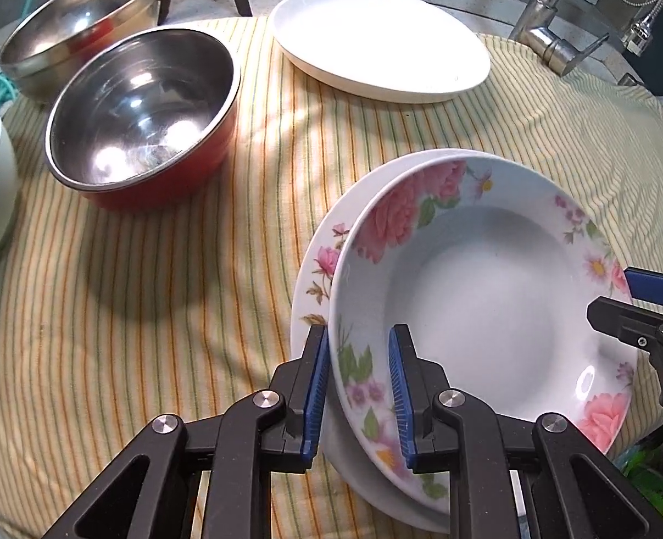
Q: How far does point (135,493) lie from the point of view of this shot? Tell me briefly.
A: Approximately 0.054 meters.
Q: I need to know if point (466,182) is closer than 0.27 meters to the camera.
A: yep
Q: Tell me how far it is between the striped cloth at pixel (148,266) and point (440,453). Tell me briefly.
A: 0.158 meters
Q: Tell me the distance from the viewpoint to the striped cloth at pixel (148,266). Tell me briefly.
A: 0.159 meters from the camera.
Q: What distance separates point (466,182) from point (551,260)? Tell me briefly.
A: About 0.072 meters, straight-line.
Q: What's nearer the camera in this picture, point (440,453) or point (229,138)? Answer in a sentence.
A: That's point (440,453).
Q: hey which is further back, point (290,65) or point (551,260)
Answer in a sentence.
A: That would be point (290,65).
